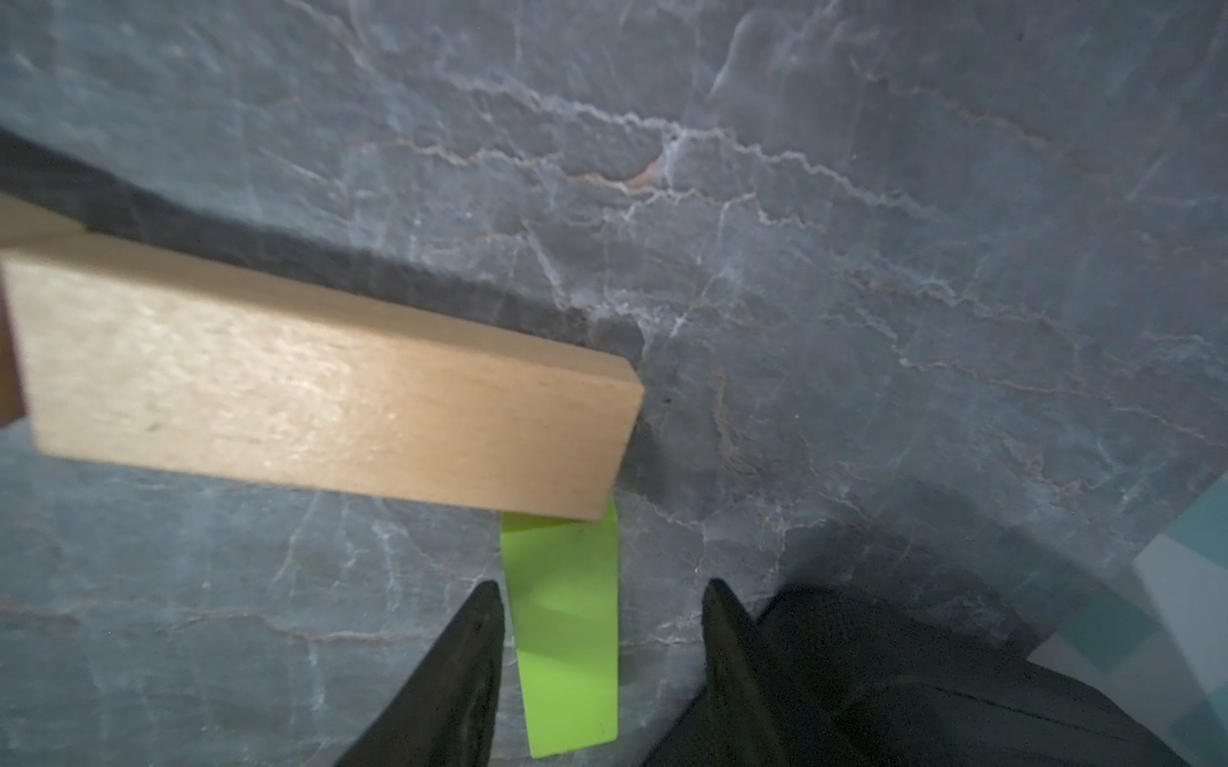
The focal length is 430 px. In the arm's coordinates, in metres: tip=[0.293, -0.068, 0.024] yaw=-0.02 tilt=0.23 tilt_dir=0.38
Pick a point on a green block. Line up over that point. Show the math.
Green block: at (564, 631)
Where the gripper would land: (602, 598)
Gap right in the picture ≈ -0.009 m
Gap up in the picture ≈ -0.009 m
Picture right, in the arm's axes = (cos(yaw), sin(yaw)) = (cos(-0.02), sin(-0.02)) = (1.000, -0.020)
Picture up, in the arm's axes = (-sin(yaw), cos(yaw)) = (0.020, 1.000)
Move = gap right * picture right + gap up * picture up = -0.009 * (1.000, -0.020) + (-0.009) * (0.020, 1.000) = (-0.009, -0.009) m
Target = tip + move = (0.293, -0.068) + (-0.009, -0.009) = (0.284, -0.077) m
Length of the move = sqrt((-0.009)^2 + (-0.009)^2) = 0.013 m
Already lined up (within 0.02 m)? 0.013 < 0.02, so yes
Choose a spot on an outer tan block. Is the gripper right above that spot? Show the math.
Outer tan block: at (318, 397)
Where the gripper would land: (602, 598)
Gap right in the picture ≈ -0.047 m
Gap up in the picture ≈ 0.052 m
Picture right, in the arm's axes = (cos(yaw), sin(yaw)) = (cos(-0.02), sin(-0.02)) = (1.000, -0.020)
Picture up, in the arm's axes = (-sin(yaw), cos(yaw)) = (0.020, 1.000)
Move = gap right * picture right + gap up * picture up = -0.047 * (1.000, -0.020) + 0.052 * (0.020, 1.000) = (-0.046, 0.053) m
Target = tip + move = (0.293, -0.068) + (-0.046, 0.053) = (0.247, -0.015) m
Length of the move = sqrt((-0.046)^2 + 0.053^2) = 0.070 m
Lined up (within 0.02 m)? 0.070 >= 0.02, so no
